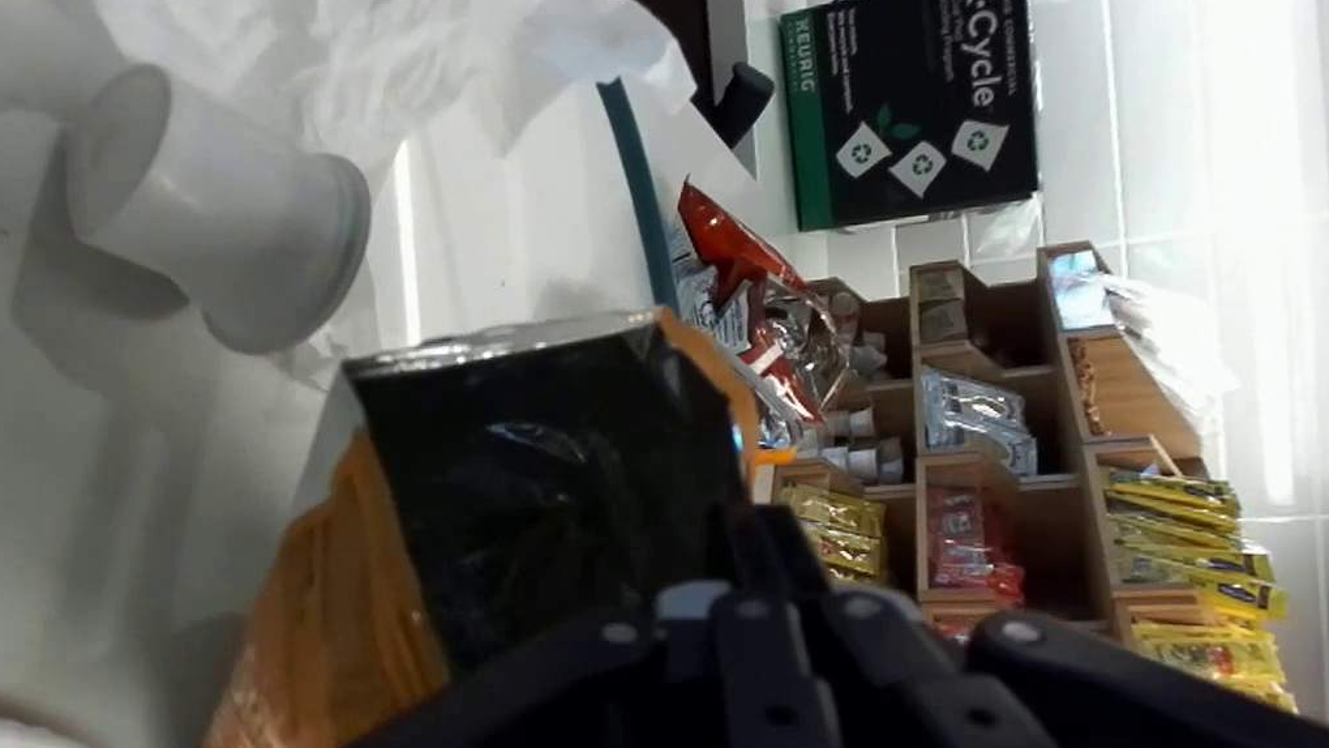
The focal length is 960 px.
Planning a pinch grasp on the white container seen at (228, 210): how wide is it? 3.5 centimeters.
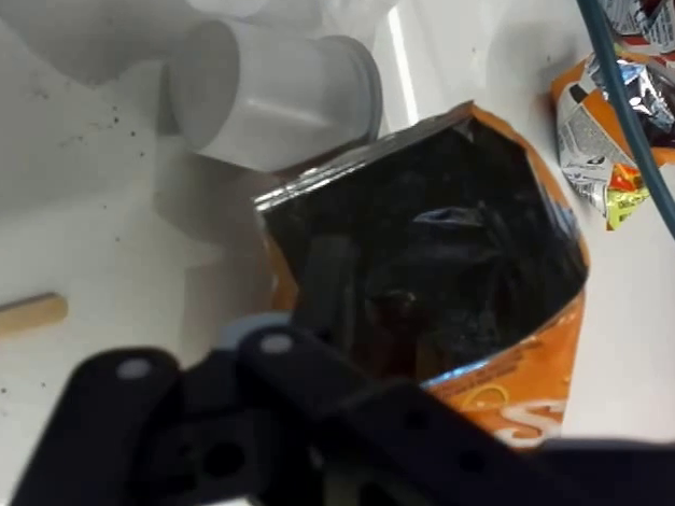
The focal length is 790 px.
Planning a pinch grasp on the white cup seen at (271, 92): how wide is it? 3.8 centimeters.
